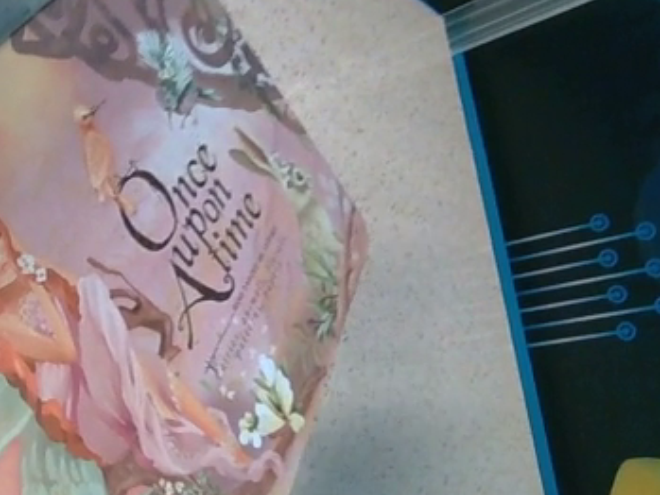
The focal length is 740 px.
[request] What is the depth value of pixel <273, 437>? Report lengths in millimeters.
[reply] Roughly 269 mm
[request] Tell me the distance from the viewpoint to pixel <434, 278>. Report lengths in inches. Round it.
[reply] Roughly 25 in
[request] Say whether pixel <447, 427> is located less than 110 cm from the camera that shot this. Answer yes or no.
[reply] Yes
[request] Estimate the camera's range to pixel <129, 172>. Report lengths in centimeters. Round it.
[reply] Roughly 24 cm
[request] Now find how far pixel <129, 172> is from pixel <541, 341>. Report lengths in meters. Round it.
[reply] Roughly 0.65 m
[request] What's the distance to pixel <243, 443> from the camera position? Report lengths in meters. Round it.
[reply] Roughly 0.25 m
